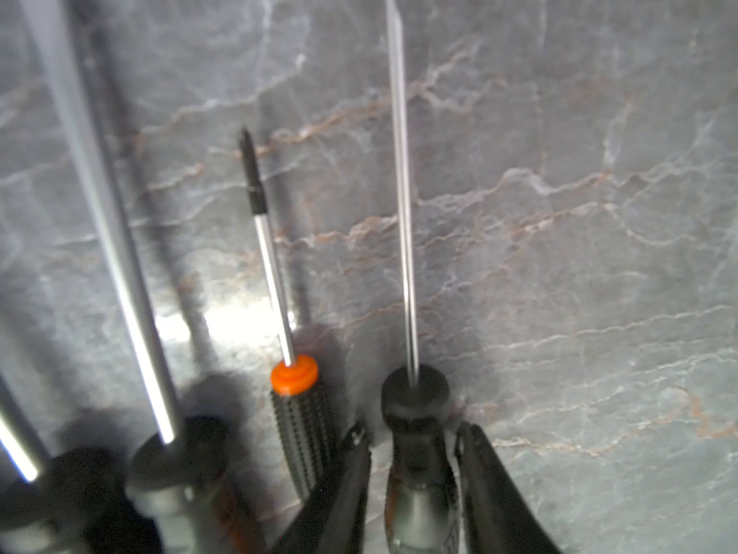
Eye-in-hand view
Query: Which way and how far, horizontally and vertically, to line the fingers up with the orange-collared screwdriver seen at (294, 377)?
Options: right by 0.03 m and down by 0.03 m | right by 0.03 m and up by 0.03 m | left by 0.03 m and up by 0.03 m | left by 0.03 m and down by 0.03 m
Result: left by 0.03 m and up by 0.03 m
